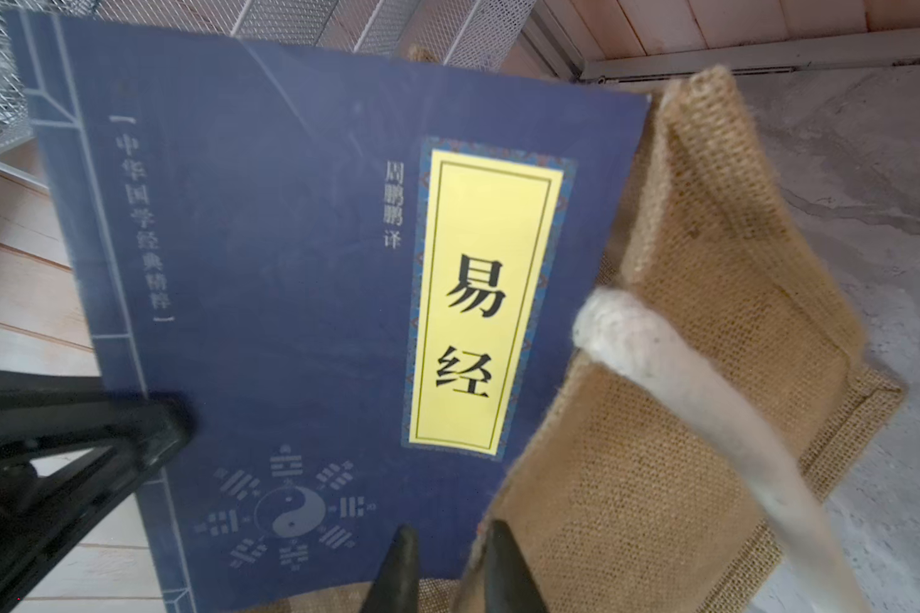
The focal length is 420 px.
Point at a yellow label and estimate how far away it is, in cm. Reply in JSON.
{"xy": [494, 198], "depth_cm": 9.1}
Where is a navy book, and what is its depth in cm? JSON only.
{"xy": [335, 224], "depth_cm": 9.7}
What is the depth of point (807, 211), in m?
0.274
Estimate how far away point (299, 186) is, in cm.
9.3
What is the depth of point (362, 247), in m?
0.099
